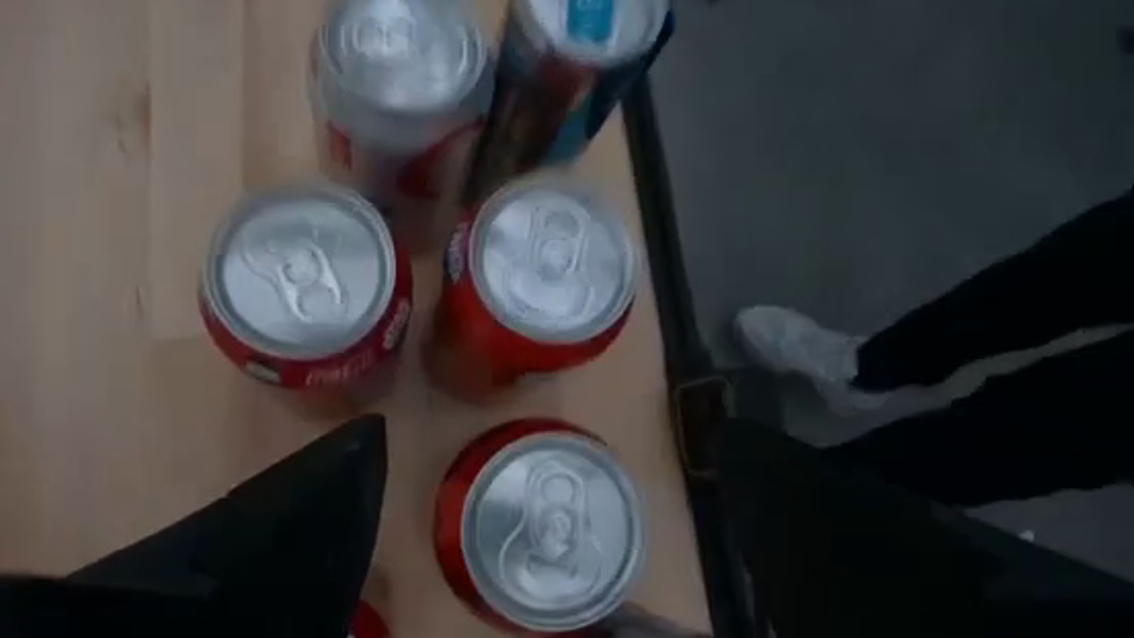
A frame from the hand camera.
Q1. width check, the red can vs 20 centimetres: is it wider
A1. Nope.

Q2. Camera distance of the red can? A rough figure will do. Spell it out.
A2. Nineteen centimetres.

